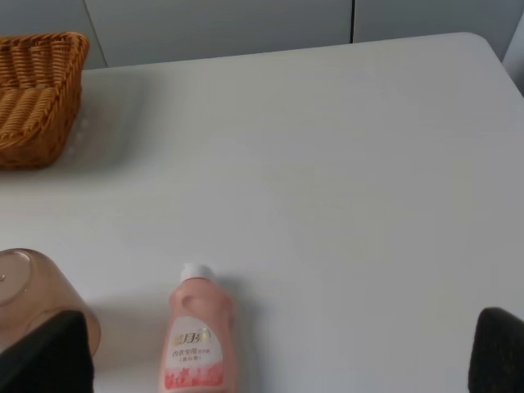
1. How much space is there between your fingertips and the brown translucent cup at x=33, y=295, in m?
0.263 m.
